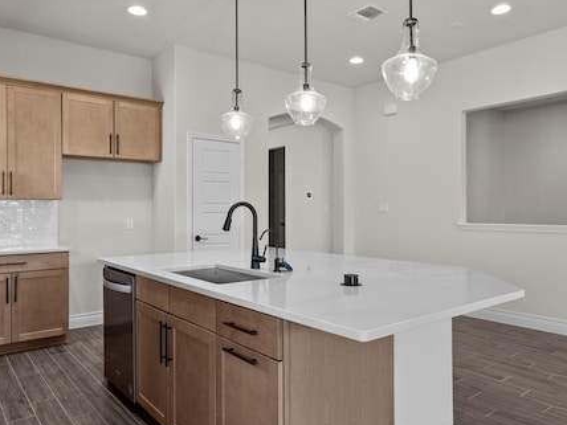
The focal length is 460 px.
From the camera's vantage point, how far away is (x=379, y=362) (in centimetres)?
183

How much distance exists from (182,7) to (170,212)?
76.4 inches

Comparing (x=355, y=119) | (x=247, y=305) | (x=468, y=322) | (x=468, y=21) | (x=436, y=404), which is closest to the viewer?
(x=247, y=305)

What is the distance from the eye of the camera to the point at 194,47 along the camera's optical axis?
187 inches

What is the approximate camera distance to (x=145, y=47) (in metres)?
4.77

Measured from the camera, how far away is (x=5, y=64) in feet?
14.2

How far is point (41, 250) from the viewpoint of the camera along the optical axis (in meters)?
3.98

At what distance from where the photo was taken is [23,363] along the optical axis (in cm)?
367

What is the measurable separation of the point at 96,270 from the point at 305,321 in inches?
154

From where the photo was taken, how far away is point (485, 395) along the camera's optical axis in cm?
287

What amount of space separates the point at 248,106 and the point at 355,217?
2.18m

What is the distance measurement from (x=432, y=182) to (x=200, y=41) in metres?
2.97

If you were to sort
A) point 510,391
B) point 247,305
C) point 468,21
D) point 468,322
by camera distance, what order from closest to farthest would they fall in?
1. point 247,305
2. point 510,391
3. point 468,21
4. point 468,322

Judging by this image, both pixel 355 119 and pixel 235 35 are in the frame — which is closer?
pixel 235 35

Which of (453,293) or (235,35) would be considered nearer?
(453,293)

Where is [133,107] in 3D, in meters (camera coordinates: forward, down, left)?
(4.71, -1.06, 1.51)

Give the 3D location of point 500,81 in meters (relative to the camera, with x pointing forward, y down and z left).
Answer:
(4.67, -1.36, -2.25)

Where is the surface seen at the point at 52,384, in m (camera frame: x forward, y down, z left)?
(3.20, 1.17, 1.57)

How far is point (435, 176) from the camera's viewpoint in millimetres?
5256

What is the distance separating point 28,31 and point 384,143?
13.3 feet

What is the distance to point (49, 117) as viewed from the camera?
4225mm

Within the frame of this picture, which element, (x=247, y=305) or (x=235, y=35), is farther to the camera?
(x=235, y=35)

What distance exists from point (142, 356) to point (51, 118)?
2.65m
